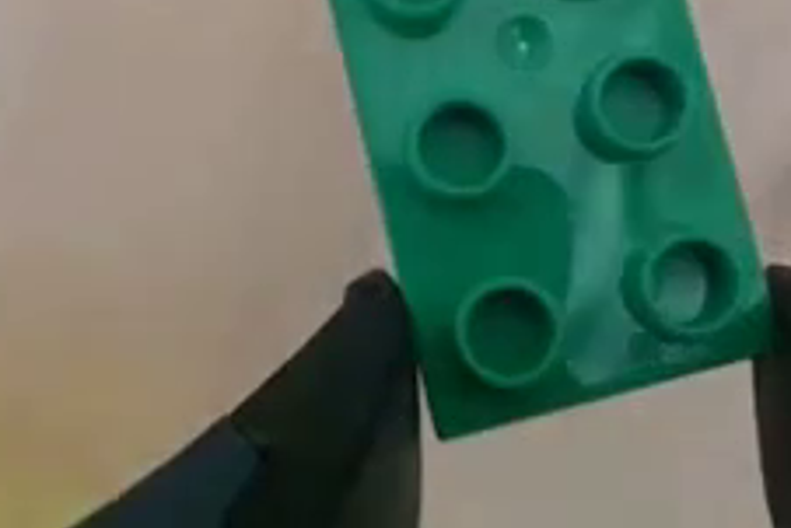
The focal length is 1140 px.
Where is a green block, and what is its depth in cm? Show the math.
Position in the image: (561, 197)
Endpoints: (353, 100), (689, 15)
Span in the image = √((689 − 353)² + (100 − 15)²) = 347 px
Actual span ≈ 3.2 cm
Depth = focal length × actual span / span in the image = 1140 × 3.2 / 347 = 10.5 cm
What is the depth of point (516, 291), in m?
0.100
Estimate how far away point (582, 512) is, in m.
0.206
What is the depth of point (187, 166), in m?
0.220
